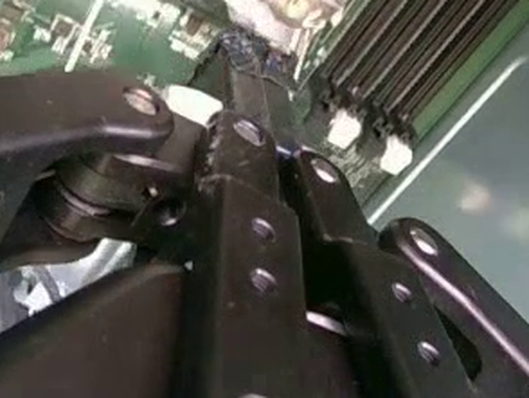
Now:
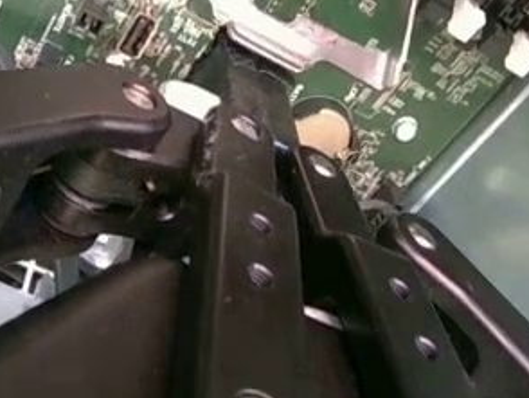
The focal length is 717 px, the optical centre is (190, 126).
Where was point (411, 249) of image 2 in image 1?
on the gripper
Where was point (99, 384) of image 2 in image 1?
on the gripper
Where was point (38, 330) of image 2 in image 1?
on the gripper
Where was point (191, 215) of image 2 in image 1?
on the gripper
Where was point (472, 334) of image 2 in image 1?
on the gripper
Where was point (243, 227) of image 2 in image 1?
on the gripper
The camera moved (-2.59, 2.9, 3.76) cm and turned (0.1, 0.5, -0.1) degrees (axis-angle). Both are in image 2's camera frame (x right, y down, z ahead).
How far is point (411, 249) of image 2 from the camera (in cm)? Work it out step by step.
Same point in image 1: it moves with the camera, so can't triangulate
Estimated depth ≈ 11.6 cm
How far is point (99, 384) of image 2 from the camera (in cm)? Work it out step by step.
Same point in image 1: it moves with the camera, so can't triangulate
Estimated depth ≈ 6.6 cm
